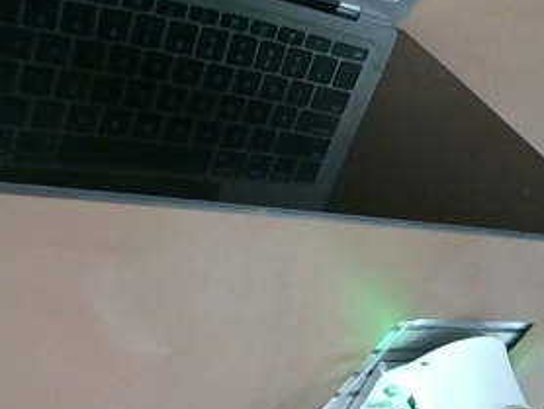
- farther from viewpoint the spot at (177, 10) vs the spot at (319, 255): The spot at (319, 255).
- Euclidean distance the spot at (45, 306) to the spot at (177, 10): 28.4 cm.
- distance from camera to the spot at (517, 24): 51.1 cm.
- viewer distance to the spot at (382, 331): 74.4 cm.
